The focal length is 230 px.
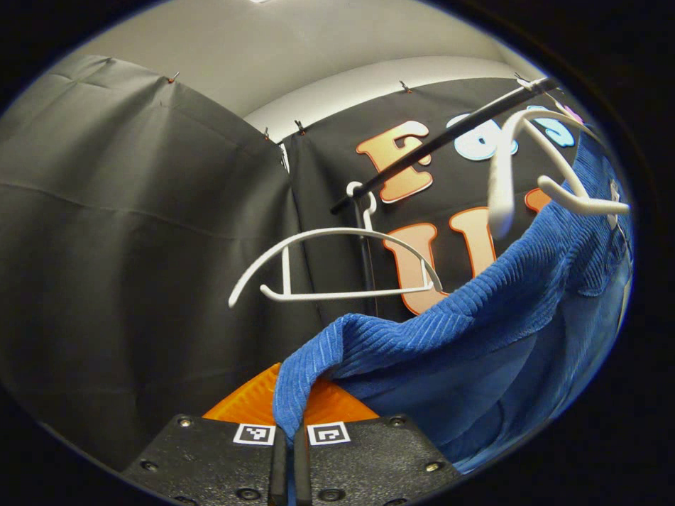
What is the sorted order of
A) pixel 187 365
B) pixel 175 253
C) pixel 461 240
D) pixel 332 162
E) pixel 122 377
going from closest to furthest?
pixel 122 377 → pixel 187 365 → pixel 175 253 → pixel 461 240 → pixel 332 162

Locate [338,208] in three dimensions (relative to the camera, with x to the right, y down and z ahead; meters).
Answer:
(0.004, -0.087, 0.383)

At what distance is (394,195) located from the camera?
631mm

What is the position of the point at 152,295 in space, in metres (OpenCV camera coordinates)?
(-0.312, 0.085, 0.288)

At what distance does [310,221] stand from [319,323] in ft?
1.31

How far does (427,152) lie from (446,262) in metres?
0.39

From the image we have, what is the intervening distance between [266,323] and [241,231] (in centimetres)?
27.9

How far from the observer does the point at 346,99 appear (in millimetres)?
822

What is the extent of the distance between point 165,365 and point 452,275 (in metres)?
0.67

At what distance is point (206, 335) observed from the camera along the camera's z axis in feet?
1.17

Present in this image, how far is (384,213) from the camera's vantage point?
2.128ft

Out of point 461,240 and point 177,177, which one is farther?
point 461,240

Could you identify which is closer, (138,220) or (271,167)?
(138,220)

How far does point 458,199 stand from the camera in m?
0.54

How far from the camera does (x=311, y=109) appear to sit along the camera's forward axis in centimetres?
90.0

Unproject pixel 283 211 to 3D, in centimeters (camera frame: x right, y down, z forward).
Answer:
(-18.2, -16.3, 75.5)

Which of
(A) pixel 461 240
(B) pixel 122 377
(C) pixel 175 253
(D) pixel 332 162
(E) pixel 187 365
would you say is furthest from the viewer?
(D) pixel 332 162

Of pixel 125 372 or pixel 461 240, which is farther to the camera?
pixel 461 240

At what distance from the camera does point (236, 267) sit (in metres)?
0.49

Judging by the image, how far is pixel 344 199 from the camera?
1.162 ft

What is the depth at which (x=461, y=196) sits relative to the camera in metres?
0.54

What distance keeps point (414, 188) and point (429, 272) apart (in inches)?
12.59

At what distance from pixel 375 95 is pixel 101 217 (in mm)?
1051
